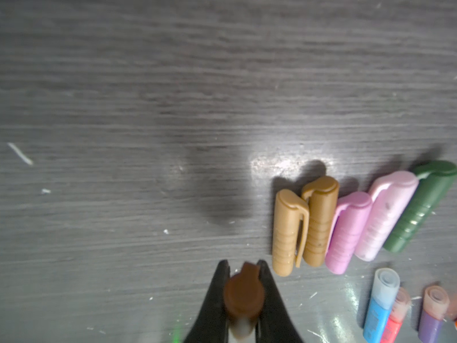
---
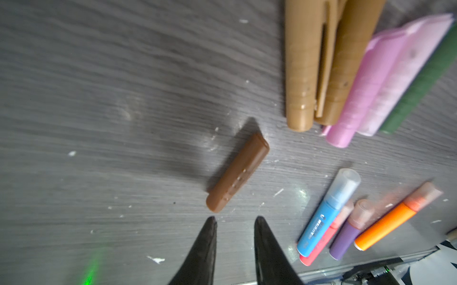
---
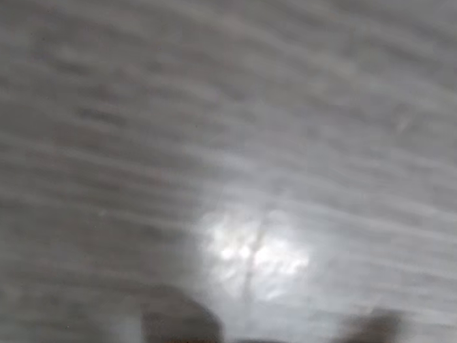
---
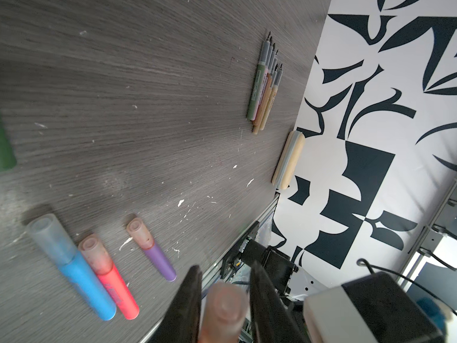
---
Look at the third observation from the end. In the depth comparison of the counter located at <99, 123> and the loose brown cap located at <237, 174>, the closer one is the counter.
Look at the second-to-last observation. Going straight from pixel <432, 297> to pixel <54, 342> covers 7cm.
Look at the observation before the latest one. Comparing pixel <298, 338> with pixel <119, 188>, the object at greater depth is pixel <298, 338>.
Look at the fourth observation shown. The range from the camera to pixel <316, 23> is 50cm.
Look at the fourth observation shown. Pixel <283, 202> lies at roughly 81cm from the camera.
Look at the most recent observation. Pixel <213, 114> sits 25cm from the camera.
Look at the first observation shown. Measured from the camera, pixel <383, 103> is 8cm away.
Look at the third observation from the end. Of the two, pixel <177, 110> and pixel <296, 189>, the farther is pixel <296, 189>.
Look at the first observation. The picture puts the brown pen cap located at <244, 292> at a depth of 7cm.
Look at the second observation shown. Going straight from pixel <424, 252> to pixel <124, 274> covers 81cm.
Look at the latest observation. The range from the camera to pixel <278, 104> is 45cm.
